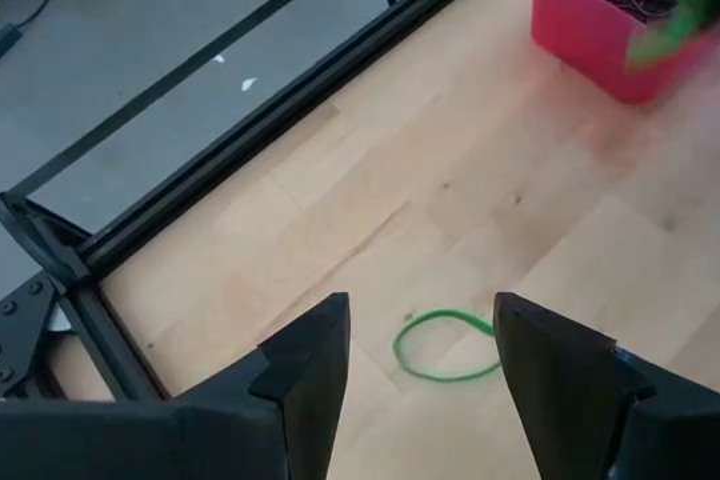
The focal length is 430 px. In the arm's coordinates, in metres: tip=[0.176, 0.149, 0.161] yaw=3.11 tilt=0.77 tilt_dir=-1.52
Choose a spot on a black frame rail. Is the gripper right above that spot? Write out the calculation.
Black frame rail: pixel (14, 334)
Where the gripper would land: (424, 389)
Gap right in the picture ≈ -0.269 m
Gap up in the picture ≈ 0.036 m
Picture right, in the arm's axes = (cos(yaw), sin(yaw)) = (cos(3.11), sin(3.11)) = (-1.000, 0.032)
Picture up, in the arm's axes = (-sin(yaw), cos(yaw)) = (-0.032, -1.000)
Move = gap right × picture right + gap up × picture up = -0.269 × (-1.000, 0.032) + 0.036 × (-0.032, -1.000) = (0.268, -0.045) m
Target = tip + move = (0.176, 0.149) + (0.268, -0.045) = (0.444, 0.104) m
Length of the move = √(0.268² + (-0.045)²) = 0.272 m
Lined up (within 0.02 m)? 0.272 ≥ 0.02, so no
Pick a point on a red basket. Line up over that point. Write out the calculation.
Red basket: pixel (583, 28)
Where the gripper would land: (424, 389)
Gap right in the picture ≈ 0.122 m
Gap up in the picture ≈ 0.232 m
Picture right, in the arm's axes = (cos(yaw), sin(yaw)) = (cos(3.11), sin(3.11)) = (-1.000, 0.032)
Picture up, in the arm's axes = (-sin(yaw), cos(yaw)) = (-0.032, -1.000)
Move = gap right × picture right + gap up × picture up = 0.122 × (-1.000, 0.032) + 0.232 × (-0.032, -1.000) = (-0.129, -0.228) m
Target = tip + move = (0.176, 0.149) + (-0.129, -0.228) = (0.047, -0.079) m
Length of the move = √((-0.129)² + (-0.228)²) = 0.262 m
Lined up before moving (within 0.02 m)? 0.262 ≥ 0.02, so no
